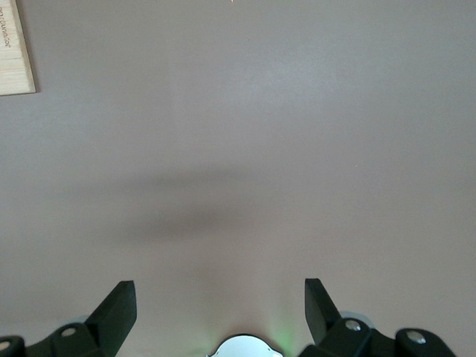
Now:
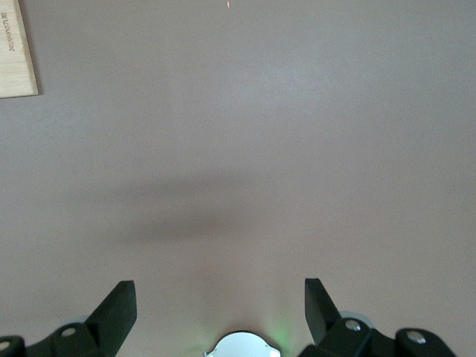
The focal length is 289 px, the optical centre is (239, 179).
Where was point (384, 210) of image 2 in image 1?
[391, 212]
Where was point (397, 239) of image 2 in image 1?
[404, 242]
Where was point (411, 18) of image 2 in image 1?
[423, 14]
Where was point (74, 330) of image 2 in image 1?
on the gripper
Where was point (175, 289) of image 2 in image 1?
[176, 291]
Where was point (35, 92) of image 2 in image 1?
[32, 90]
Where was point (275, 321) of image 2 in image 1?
[278, 324]
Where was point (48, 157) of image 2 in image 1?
[46, 156]
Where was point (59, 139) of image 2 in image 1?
[58, 138]
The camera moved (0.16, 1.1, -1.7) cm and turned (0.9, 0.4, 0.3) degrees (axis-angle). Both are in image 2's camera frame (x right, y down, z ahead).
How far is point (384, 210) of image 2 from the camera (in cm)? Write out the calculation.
Same point in image 1: (391, 212)
Lens distortion: small
Corrected for the turn = (391, 212) rotated by (-0.9, -0.4, -0.3) degrees = (389, 216)
Disparity in y = 216 − 210 = 6 px, too small to triangulate
Depth ≈ 64.1 cm
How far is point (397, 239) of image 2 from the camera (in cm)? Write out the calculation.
Same point in image 1: (404, 242)
Lens distortion: small
Corrected for the turn = (404, 242) rotated by (-0.9, -0.4, -0.3) degrees = (402, 246)
Disparity in y = 246 − 239 = 7 px, too small to triangulate
Depth ≈ 65.5 cm
